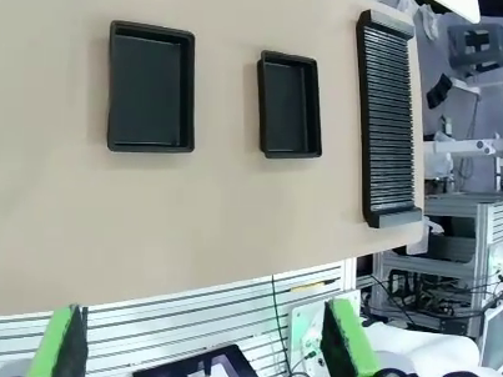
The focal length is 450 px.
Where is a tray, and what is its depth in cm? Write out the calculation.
Position in the image: (151, 58)
Opposite edges: (151, 25), (151, 151)
Apparent size = 151 - 25 = 126 px
True size ~ 19.0 cm
Distance from the camera = focal length * true size / apparent size = 450 * 19.0 / 126 = 67.9 cm
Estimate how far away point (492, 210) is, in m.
1.609
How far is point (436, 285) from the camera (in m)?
2.158
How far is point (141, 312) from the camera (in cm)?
82.0
